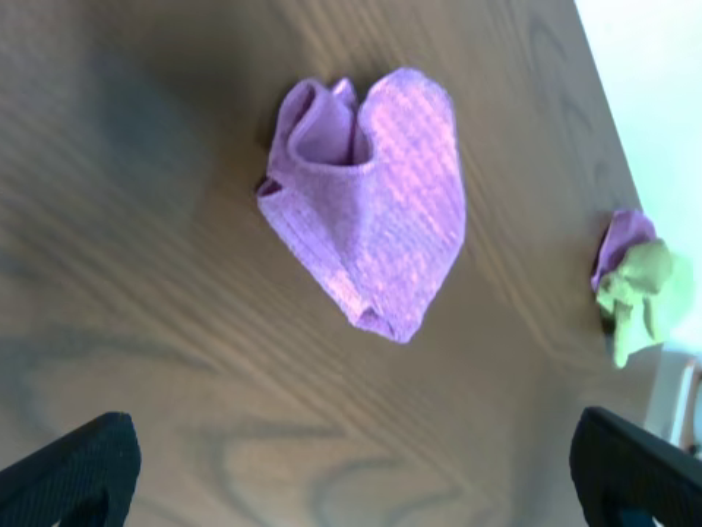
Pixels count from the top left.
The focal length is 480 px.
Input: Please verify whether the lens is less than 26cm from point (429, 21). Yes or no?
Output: no
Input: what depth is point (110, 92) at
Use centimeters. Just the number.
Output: 20.6
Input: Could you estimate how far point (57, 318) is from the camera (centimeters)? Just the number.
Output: 19.9
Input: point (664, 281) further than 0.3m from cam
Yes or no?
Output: yes
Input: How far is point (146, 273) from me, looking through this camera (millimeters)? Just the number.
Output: 225
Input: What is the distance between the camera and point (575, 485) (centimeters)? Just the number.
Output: 8.4
